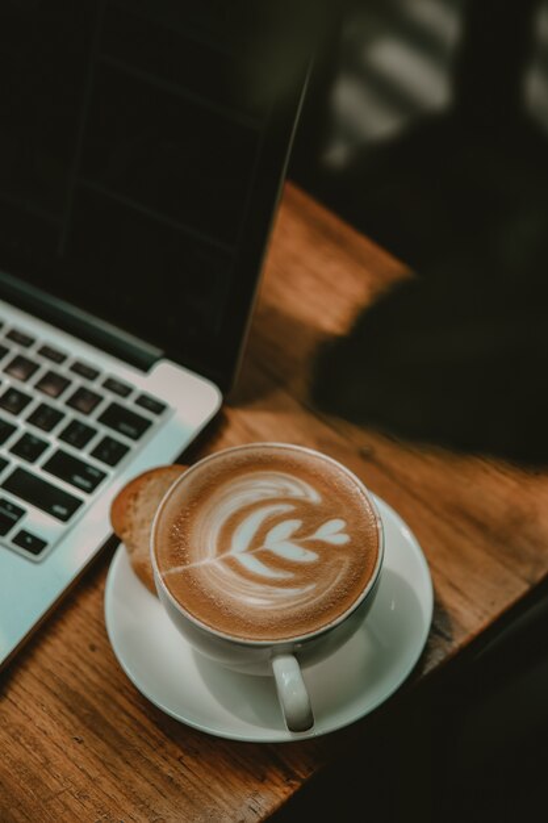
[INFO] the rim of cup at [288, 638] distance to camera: 23.7 inches
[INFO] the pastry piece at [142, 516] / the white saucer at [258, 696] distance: 4.0 inches
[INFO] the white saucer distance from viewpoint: 25.4 inches
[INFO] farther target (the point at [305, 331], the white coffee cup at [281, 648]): the point at [305, 331]
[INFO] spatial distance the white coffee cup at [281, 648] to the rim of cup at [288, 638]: 0.2 inches
